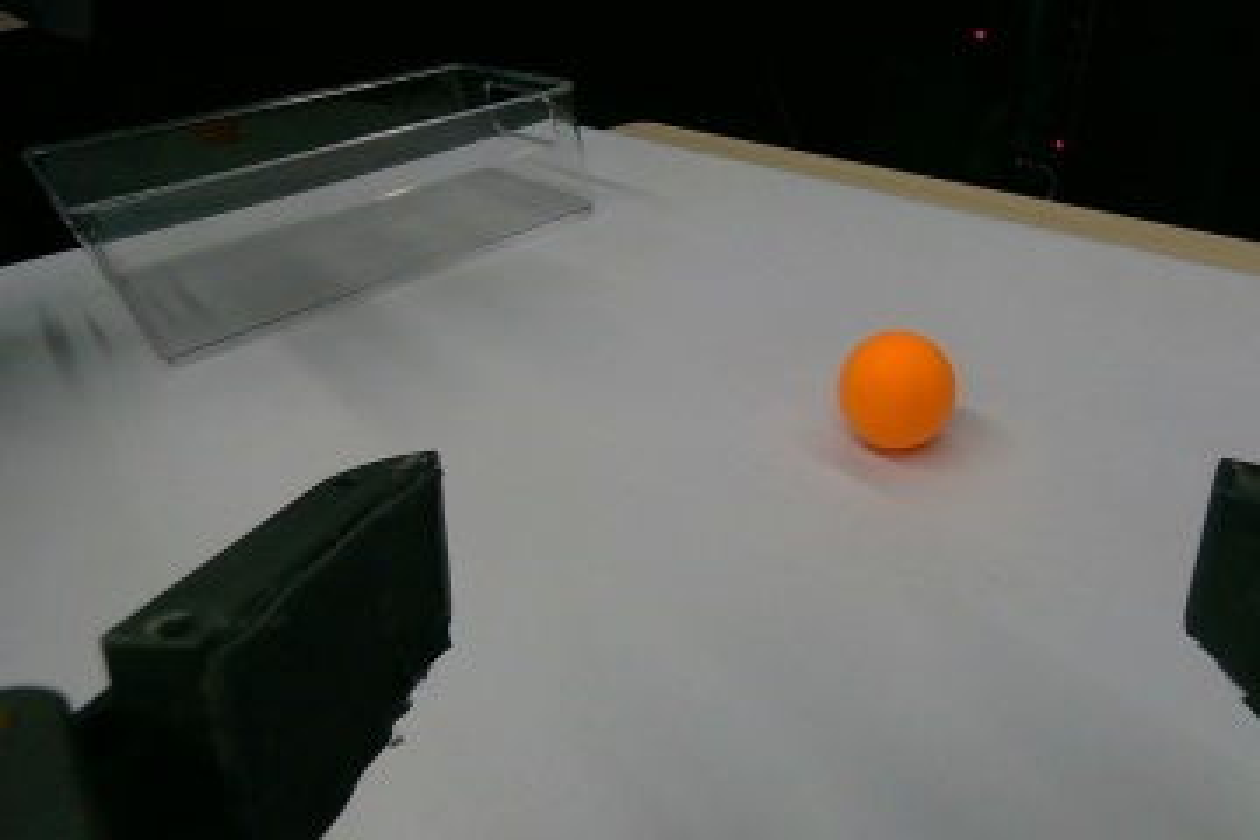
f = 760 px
To be centred horizontally in the shot, must the tray near (316, 194) move to the right or to the left?
(1) left (2) right
2
To get to the tray near (316, 194), must the ball near (897, 390) move right or left in the picture?
(1) left (2) right
1
Vertically in the frame, which direction is the ball near (897, 390) from the tray near (316, 194): down or up?
(1) up (2) down
2
Is the ball near (897, 390) closer to the camera or farther from it than the tray near (316, 194)?
(1) closer (2) farther
1
